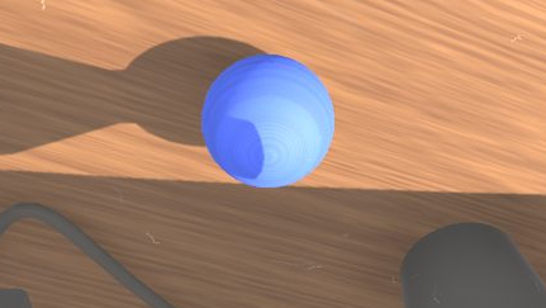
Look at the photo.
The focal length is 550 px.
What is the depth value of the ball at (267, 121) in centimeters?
15.8 cm

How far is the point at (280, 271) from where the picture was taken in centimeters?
24.4 cm

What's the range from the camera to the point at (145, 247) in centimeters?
23.6 cm

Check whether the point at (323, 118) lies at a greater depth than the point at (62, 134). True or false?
false

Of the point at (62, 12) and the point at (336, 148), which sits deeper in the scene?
the point at (336, 148)

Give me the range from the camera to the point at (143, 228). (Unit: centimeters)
23.0 cm

